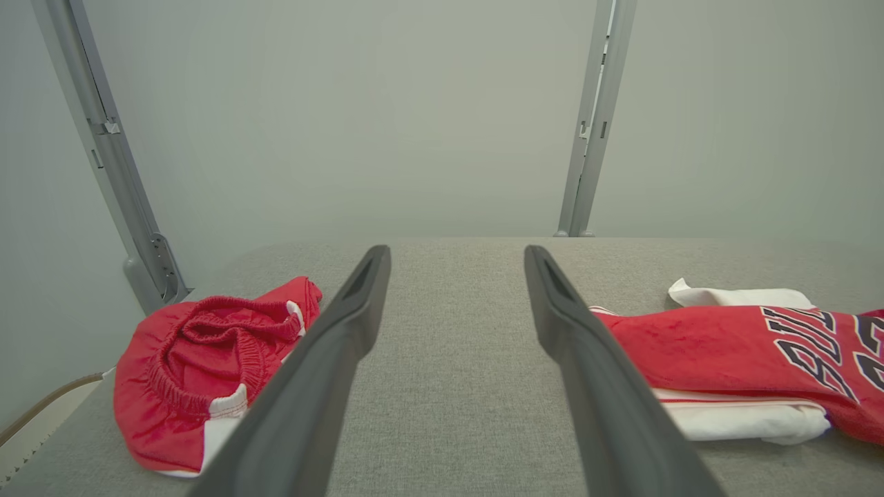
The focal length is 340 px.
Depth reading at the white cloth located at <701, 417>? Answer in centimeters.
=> 21.8
